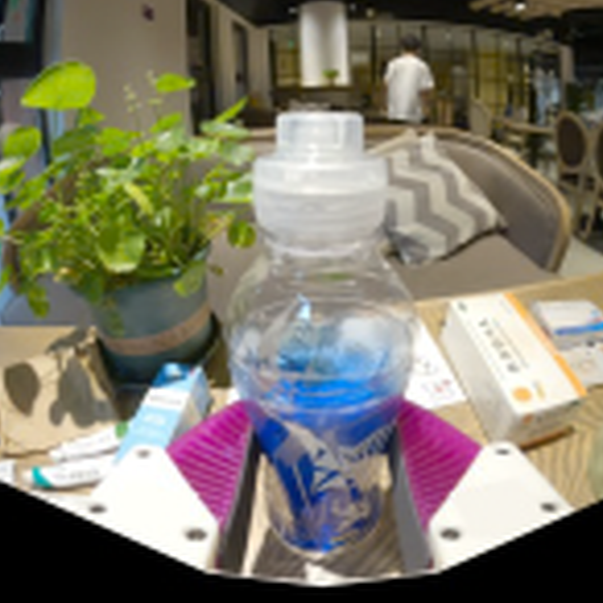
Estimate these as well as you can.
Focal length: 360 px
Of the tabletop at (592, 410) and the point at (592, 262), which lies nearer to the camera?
tabletop at (592, 410)
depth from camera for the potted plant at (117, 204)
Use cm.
24.0
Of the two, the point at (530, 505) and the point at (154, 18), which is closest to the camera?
point at (530, 505)
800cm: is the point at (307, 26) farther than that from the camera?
no
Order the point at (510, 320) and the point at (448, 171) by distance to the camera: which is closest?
point at (510, 320)
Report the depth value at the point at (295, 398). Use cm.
9.7
